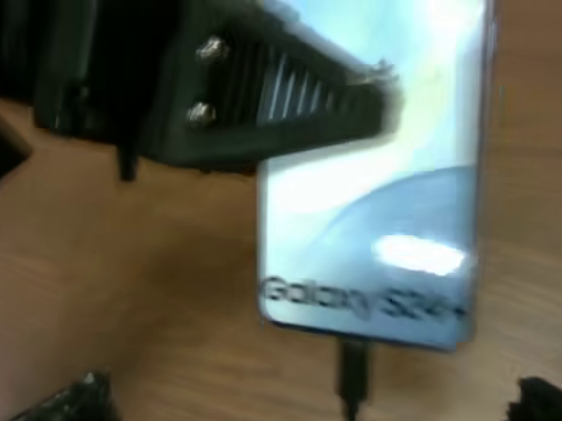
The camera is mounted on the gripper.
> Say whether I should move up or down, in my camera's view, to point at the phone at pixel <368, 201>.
up
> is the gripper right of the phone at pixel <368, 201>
no
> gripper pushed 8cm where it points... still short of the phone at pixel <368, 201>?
no
